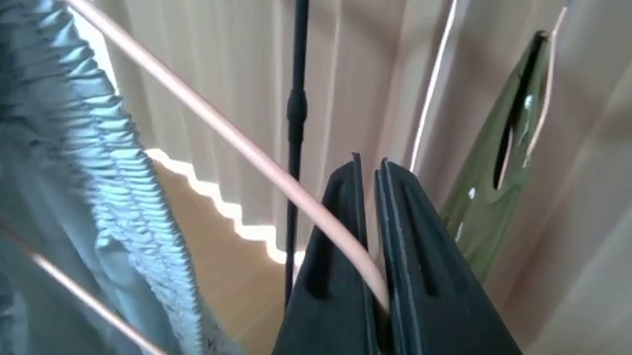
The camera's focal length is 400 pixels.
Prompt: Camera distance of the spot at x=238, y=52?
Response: About 97.3 cm

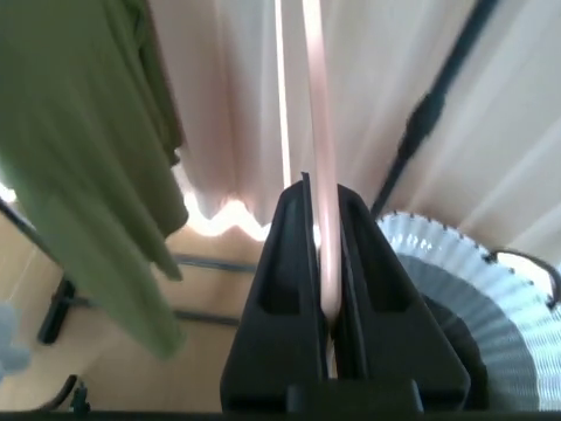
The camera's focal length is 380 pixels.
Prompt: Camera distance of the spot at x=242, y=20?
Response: About 62.9 cm

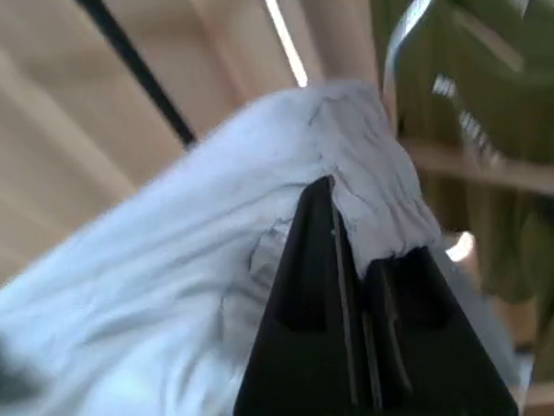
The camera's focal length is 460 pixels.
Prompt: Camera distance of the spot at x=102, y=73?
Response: About 75.6 cm

